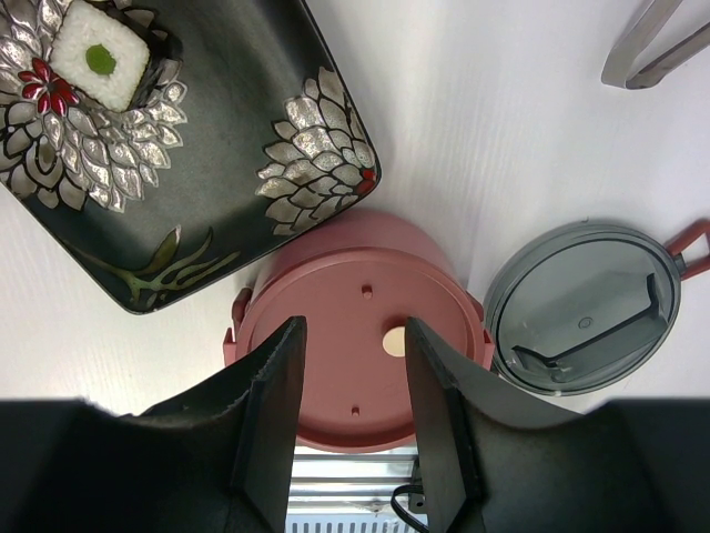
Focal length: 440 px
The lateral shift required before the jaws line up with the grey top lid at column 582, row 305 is 0.164 metres to the right.
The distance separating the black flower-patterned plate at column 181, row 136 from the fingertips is 0.174 metres.
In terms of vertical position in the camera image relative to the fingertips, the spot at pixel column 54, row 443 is further down.
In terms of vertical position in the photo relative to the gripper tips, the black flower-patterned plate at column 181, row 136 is further up.
